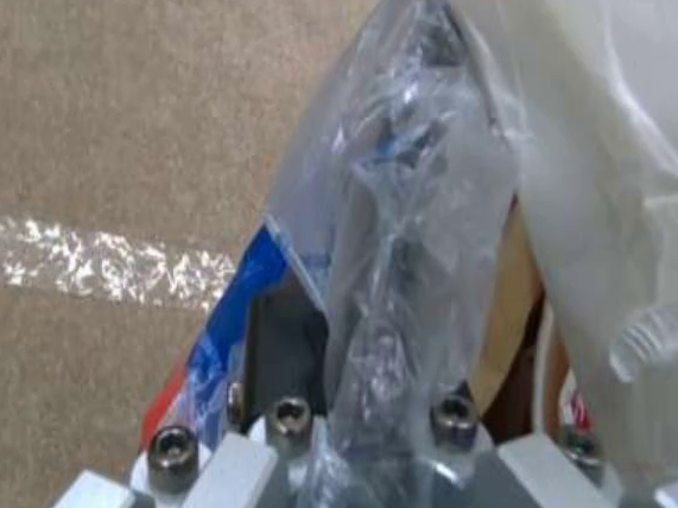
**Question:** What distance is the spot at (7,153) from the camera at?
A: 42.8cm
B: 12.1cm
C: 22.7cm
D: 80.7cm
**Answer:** A

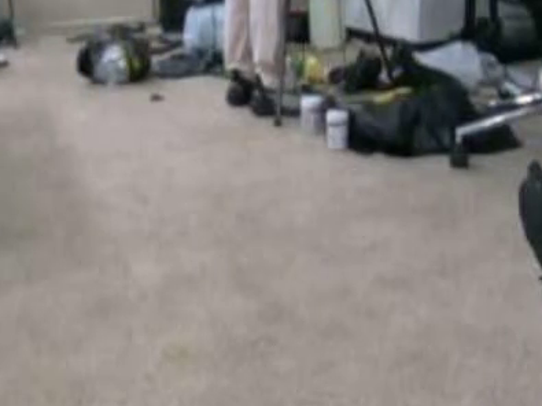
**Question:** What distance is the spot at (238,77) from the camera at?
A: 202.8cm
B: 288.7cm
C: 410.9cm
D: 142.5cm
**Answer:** B

